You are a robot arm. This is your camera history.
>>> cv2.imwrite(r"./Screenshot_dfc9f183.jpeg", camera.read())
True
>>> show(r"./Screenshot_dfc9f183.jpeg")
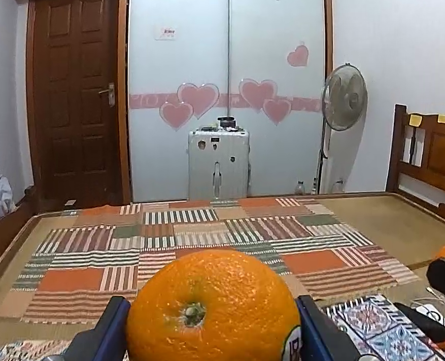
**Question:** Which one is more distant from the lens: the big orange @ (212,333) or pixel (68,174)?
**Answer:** Pixel (68,174)

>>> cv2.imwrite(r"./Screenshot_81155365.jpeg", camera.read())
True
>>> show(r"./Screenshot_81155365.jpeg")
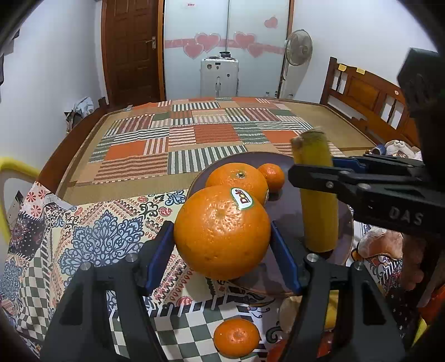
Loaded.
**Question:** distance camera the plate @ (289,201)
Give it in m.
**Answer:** 0.20 m

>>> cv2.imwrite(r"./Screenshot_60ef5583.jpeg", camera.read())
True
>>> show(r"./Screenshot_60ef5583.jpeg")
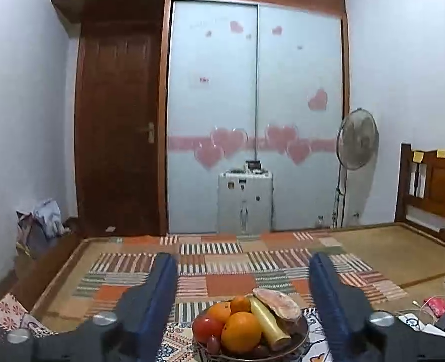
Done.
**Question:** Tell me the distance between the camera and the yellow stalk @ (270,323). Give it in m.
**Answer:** 0.45 m

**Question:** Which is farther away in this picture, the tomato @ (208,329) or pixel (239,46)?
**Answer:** Pixel (239,46)

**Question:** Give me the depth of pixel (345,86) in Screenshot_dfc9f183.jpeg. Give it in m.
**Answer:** 1.78 m

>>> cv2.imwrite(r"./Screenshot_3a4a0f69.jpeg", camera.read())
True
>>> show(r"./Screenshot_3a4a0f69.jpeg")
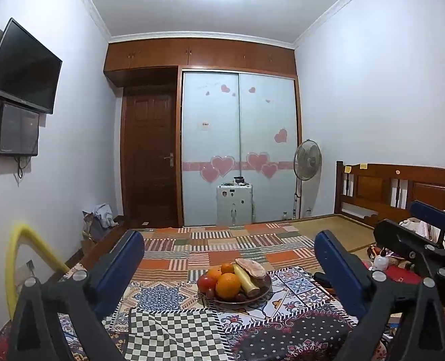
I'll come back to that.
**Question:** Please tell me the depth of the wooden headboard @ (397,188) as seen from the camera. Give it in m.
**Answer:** 1.10 m

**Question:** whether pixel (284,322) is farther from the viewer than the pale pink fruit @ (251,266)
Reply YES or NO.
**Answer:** NO

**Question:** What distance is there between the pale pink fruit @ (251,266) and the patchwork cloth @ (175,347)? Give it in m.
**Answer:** 0.29 m

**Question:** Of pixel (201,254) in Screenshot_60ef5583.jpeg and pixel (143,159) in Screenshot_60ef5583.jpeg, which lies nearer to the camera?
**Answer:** Pixel (201,254) in Screenshot_60ef5583.jpeg

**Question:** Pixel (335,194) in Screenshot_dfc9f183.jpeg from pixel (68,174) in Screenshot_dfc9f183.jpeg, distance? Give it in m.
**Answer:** 2.21 m

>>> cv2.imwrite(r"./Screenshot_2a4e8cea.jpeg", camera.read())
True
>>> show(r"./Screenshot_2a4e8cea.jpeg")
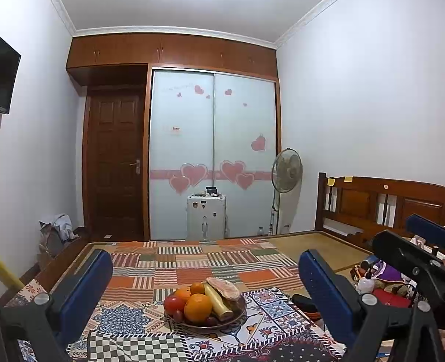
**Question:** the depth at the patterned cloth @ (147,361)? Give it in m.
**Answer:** 0.30 m

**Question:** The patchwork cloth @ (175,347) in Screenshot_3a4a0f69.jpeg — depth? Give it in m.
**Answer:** 0.29 m

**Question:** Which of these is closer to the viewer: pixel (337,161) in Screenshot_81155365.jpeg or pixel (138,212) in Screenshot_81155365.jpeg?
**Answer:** Pixel (337,161) in Screenshot_81155365.jpeg

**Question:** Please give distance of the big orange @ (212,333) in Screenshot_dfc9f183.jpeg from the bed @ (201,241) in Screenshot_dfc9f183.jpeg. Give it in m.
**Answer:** 0.95 m

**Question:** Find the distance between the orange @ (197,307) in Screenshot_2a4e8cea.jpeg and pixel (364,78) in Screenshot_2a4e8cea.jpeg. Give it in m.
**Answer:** 1.80 m

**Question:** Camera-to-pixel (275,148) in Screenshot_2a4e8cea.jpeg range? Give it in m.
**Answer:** 2.67 m

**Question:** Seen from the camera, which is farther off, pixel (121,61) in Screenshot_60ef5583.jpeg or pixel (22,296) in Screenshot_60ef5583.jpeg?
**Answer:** Pixel (121,61) in Screenshot_60ef5583.jpeg

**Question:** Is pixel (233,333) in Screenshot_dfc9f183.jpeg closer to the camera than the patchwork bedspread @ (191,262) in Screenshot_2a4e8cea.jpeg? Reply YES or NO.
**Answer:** YES

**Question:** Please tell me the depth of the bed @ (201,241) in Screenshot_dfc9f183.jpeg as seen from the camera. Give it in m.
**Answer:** 1.02 m

